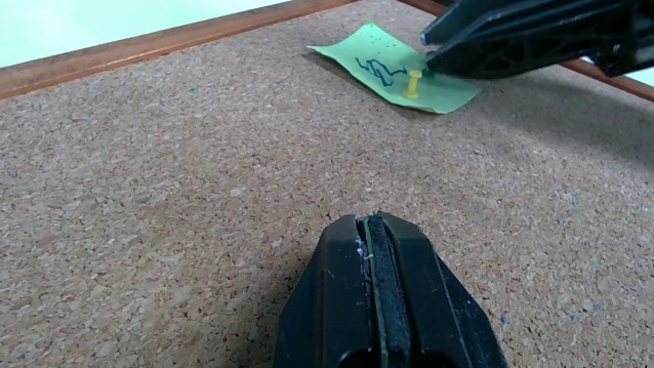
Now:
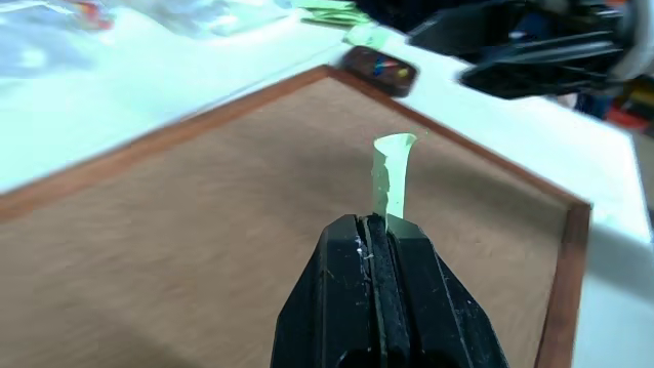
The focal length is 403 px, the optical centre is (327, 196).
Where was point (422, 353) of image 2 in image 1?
on the gripper
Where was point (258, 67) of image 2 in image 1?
out of view
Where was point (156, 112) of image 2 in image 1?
[130, 31]
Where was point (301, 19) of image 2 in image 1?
out of view
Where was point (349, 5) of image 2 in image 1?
out of view
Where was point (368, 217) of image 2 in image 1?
on the gripper
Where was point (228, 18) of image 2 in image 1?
out of view
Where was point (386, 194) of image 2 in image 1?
moved
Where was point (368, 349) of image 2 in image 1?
on the gripper
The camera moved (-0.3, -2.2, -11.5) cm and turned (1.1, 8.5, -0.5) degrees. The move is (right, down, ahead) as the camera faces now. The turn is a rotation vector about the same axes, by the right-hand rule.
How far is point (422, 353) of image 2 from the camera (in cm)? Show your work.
In image 1: it moves with the camera, so can't triangulate
Depth by eye: about 5.6 cm
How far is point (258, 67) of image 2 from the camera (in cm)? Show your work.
In image 1: out of view, so can't triangulate
Depth by eye: about 42.7 cm
